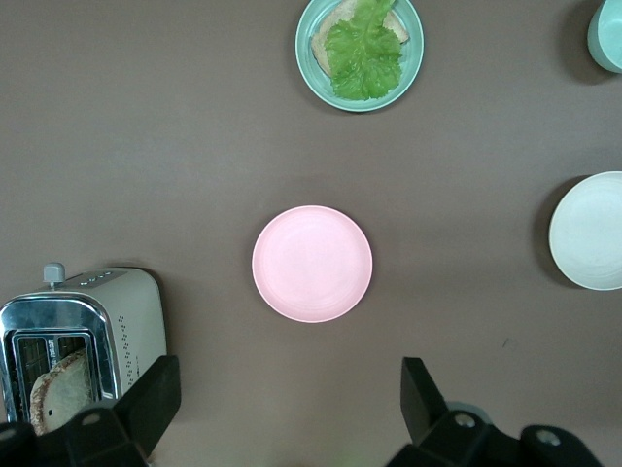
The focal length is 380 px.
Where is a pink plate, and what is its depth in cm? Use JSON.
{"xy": [313, 264], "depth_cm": 64.1}
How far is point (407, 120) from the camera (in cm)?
61.9
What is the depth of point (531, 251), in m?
0.646
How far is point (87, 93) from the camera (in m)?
0.611
